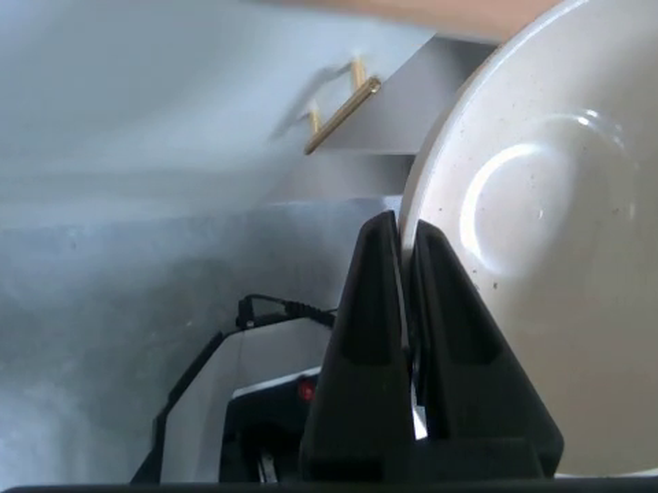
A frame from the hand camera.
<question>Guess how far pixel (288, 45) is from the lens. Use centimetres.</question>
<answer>23.9</answer>
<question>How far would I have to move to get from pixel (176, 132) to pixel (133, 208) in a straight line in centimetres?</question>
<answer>27.8</answer>
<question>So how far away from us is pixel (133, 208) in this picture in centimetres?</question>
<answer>58.5</answer>
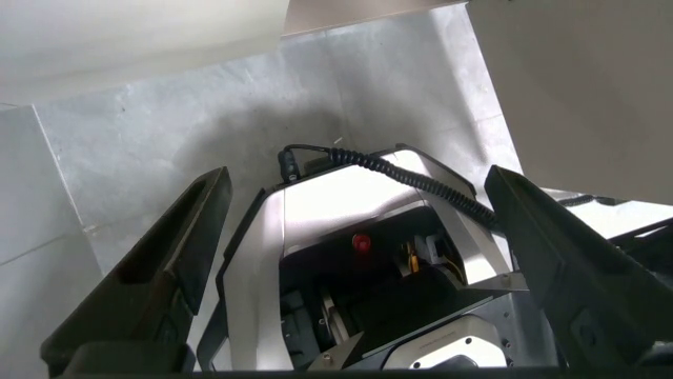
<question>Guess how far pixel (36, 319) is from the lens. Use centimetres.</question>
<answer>47.5</answer>
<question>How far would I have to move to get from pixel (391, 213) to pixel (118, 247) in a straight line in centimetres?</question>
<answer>51.9</answer>
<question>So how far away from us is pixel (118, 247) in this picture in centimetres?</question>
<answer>64.6</answer>
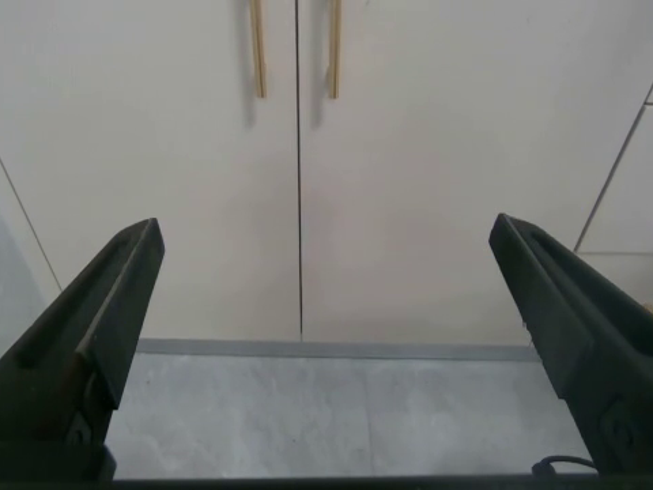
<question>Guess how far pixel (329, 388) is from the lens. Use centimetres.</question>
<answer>80.1</answer>
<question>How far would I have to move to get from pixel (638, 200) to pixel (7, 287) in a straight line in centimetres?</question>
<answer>86.4</answer>
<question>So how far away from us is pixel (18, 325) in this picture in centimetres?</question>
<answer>61.7</answer>
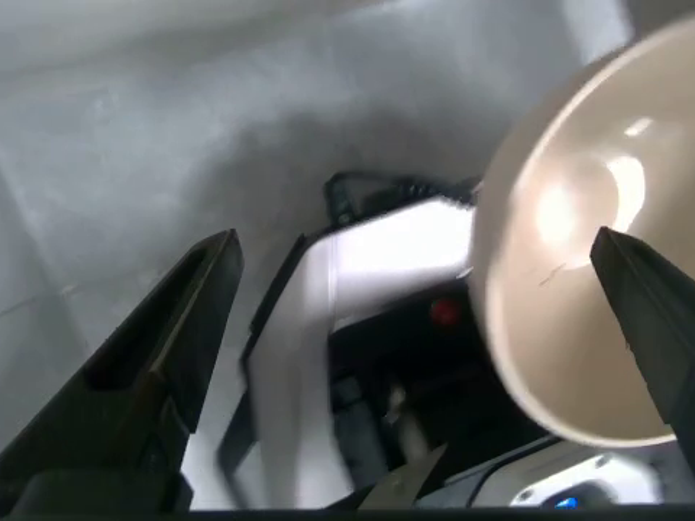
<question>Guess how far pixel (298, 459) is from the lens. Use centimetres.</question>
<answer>53.1</answer>
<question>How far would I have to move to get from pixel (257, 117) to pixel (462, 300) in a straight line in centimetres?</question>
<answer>36.3</answer>
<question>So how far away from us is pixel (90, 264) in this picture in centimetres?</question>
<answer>65.0</answer>
